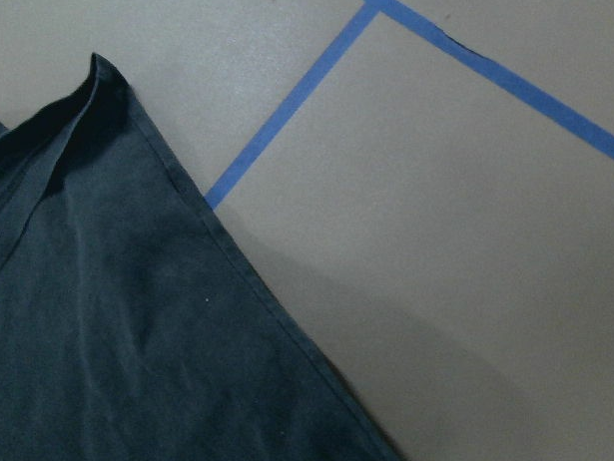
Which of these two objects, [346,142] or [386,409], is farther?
[346,142]

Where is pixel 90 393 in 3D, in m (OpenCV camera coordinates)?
(-0.111, 0.084, 0.238)

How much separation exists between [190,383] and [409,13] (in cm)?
22.2

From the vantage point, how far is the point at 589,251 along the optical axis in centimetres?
21.0

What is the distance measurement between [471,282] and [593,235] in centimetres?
5.8

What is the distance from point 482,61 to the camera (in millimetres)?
235

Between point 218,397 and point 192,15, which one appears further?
point 192,15

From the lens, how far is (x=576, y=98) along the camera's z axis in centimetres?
22.1

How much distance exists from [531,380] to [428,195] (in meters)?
0.10

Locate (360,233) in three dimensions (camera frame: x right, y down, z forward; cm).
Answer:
(2.7, 0.2, 23.5)

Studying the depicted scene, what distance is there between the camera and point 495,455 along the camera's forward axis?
20.5cm

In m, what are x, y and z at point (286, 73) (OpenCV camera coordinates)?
(-0.012, -0.089, 0.260)

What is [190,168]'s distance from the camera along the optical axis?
0.872ft

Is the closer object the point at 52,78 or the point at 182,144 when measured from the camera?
the point at 182,144

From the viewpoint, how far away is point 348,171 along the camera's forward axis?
24.2 cm

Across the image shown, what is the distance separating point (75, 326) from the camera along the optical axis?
0.803 ft

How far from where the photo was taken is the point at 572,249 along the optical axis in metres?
0.21

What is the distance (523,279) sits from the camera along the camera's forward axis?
0.21 metres

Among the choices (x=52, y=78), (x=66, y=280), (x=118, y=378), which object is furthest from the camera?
(x=52, y=78)

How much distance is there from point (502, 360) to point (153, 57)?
25.9cm

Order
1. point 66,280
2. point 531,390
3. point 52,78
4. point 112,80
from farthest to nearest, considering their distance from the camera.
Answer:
point 52,78 > point 112,80 > point 66,280 > point 531,390

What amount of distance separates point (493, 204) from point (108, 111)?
0.22 meters

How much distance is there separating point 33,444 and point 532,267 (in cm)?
27.6
